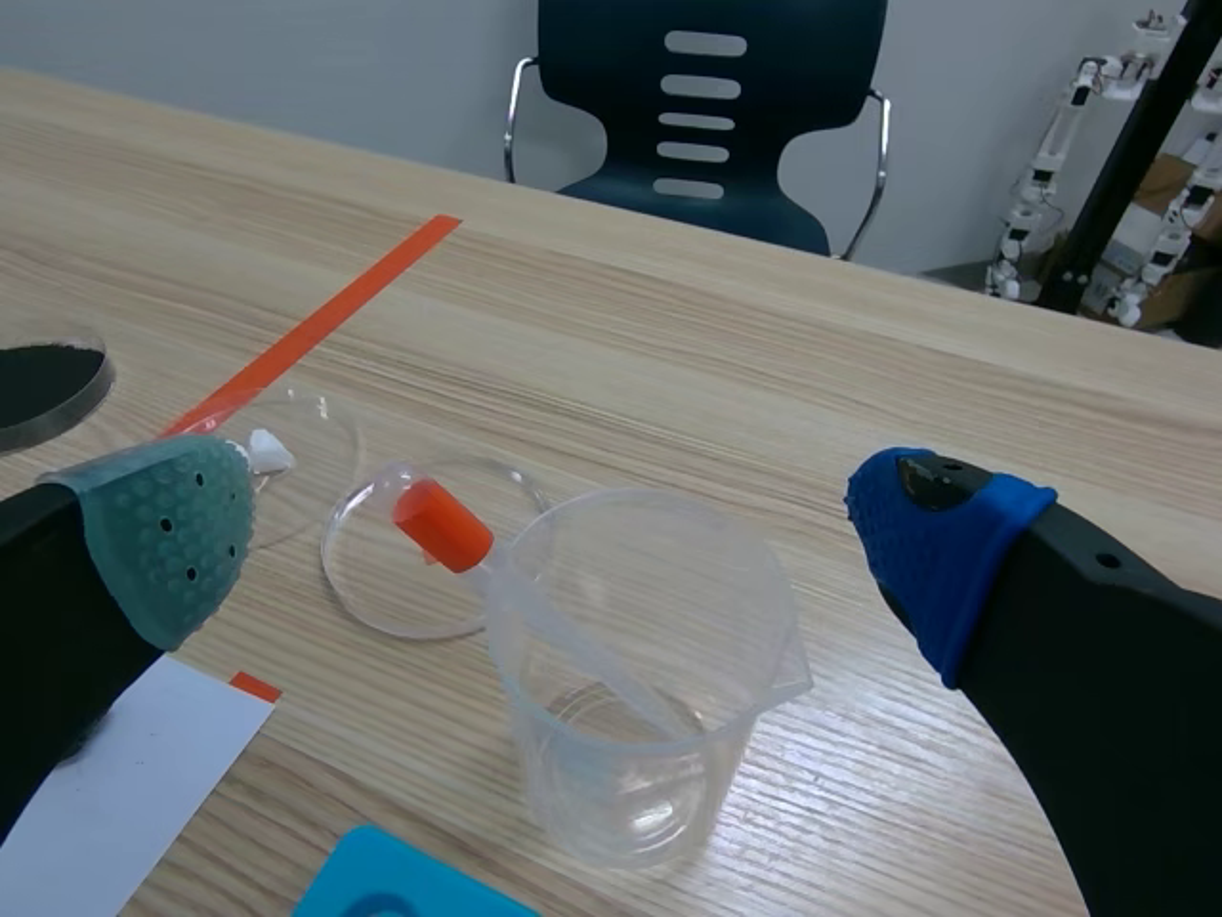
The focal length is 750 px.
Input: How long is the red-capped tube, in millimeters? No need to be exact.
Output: Approximately 23 millimetres
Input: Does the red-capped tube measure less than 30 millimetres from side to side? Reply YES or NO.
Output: YES
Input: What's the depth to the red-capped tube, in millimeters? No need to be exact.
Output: Approximately 162 millimetres
